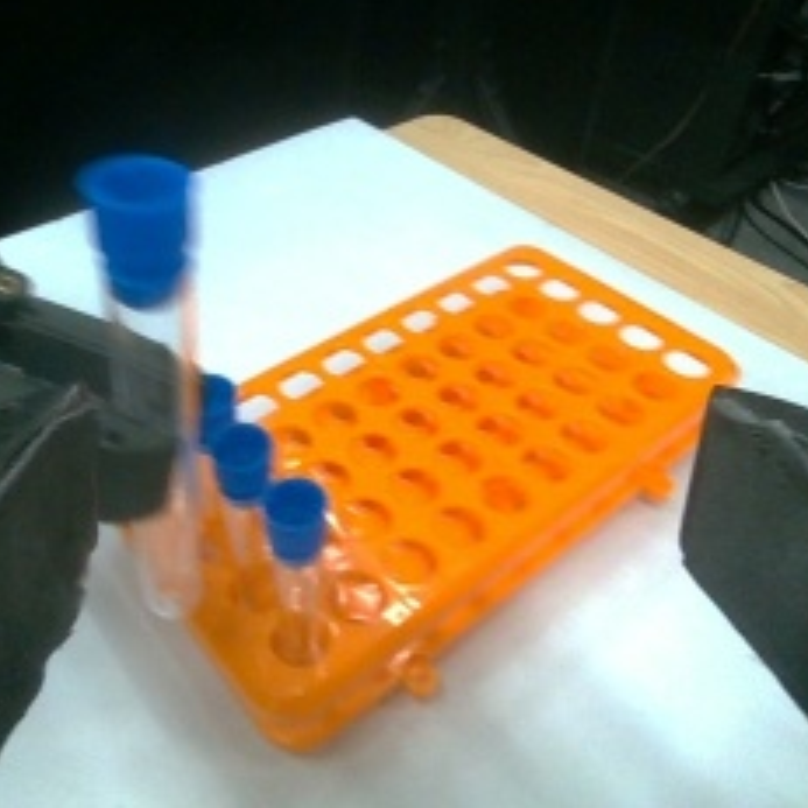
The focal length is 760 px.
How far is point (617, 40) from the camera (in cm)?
140.3
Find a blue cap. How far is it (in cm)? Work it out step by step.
Location: (295, 498)
Endpoints: (295, 480), (295, 564)
Span in pixels = 564 - 480 = 84 px
Physical span ≈ 2.0 cm
Distance from the camera = focal length · physical span / span in pixels = 760 · 2.0 / 84 = 18.1 cm
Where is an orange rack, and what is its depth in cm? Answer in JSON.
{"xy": [487, 414], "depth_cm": 29.6}
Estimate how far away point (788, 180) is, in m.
1.795
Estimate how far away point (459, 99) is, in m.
1.570
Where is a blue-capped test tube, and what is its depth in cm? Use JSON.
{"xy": [138, 271], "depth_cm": 12.4}
